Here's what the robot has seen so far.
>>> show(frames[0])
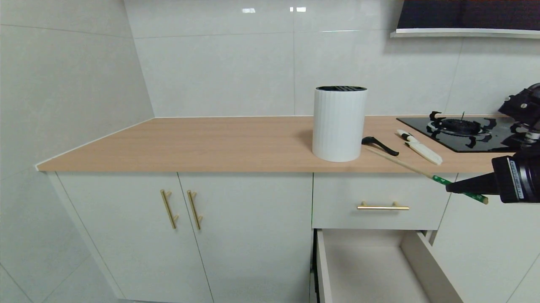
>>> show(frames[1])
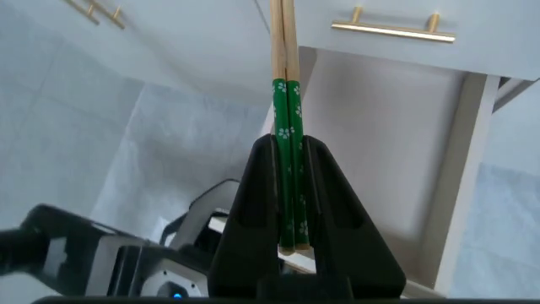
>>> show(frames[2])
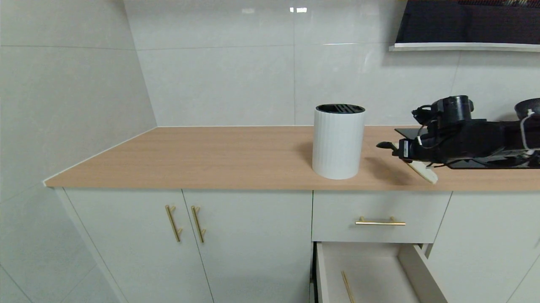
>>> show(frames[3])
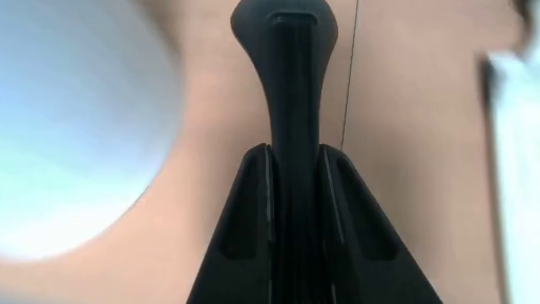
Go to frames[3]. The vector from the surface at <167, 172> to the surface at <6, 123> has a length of 10.0 centimetres.
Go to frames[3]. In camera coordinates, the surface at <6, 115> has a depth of 13.5 centimetres.
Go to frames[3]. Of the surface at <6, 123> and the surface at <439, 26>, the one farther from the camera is the surface at <439, 26>.
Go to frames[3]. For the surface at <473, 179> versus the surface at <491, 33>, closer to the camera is the surface at <473, 179>.
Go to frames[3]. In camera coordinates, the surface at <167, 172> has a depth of 22.5 centimetres.
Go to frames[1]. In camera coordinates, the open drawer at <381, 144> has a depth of 61.0 centimetres.
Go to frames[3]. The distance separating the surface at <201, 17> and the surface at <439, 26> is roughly 17.2 centimetres.
